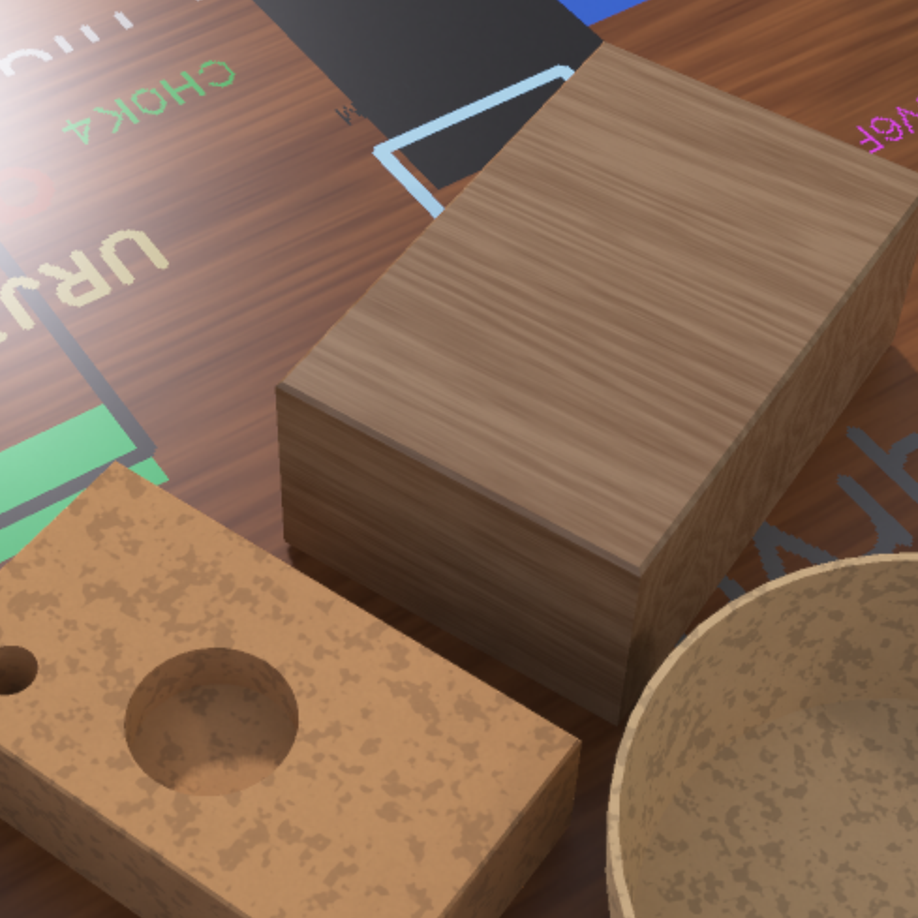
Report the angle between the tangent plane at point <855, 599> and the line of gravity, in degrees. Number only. 4
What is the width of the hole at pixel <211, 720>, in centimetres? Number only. 2.4
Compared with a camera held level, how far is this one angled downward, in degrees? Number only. 50
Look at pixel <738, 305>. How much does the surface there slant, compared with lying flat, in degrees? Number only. 0
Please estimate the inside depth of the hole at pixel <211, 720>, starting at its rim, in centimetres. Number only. 0.9
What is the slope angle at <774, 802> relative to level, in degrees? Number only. 0
